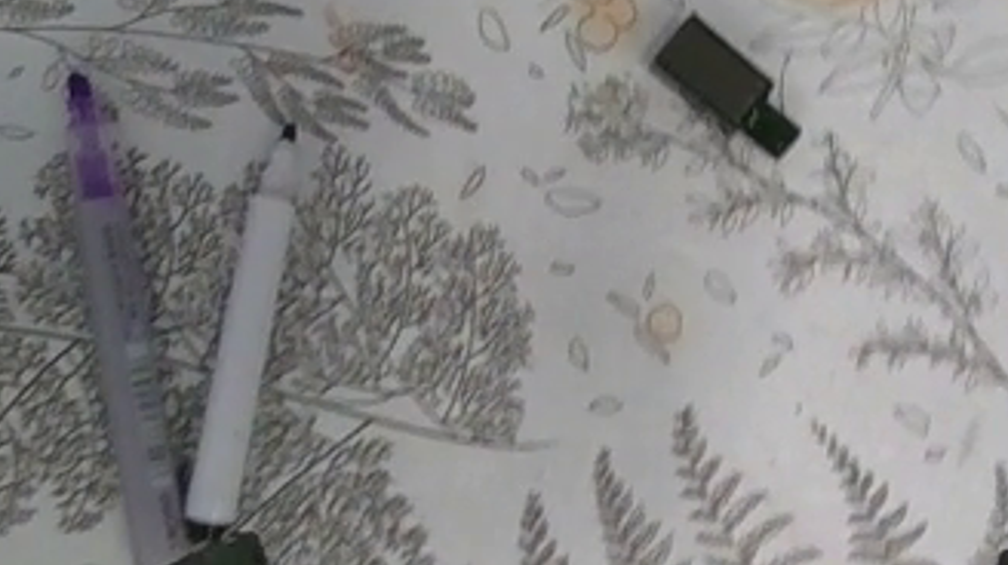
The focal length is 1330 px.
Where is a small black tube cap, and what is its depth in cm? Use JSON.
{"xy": [723, 81], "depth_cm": 26.7}
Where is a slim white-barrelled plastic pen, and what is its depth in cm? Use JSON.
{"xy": [241, 336], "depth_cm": 26.3}
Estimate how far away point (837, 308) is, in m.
0.285
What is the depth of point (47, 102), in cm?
26.4
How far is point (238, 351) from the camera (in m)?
0.264
